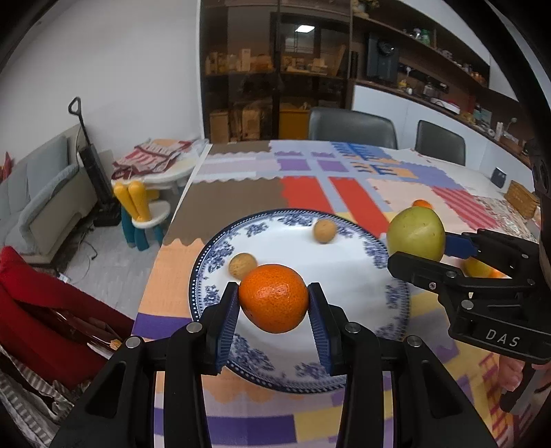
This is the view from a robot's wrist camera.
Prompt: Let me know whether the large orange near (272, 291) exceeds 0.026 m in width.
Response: yes

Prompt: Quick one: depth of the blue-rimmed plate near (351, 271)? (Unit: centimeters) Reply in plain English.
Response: Measured from the camera, the blue-rimmed plate near (351, 271) is 21.2 cm away.

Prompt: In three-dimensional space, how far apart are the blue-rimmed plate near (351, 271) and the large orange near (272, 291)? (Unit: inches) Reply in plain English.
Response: The distance separating the blue-rimmed plate near (351, 271) and the large orange near (272, 291) is roughly 5.4 in.

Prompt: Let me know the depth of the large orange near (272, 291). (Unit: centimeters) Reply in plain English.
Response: From the viewpoint of this photo, the large orange near (272, 291) is 10.2 cm away.

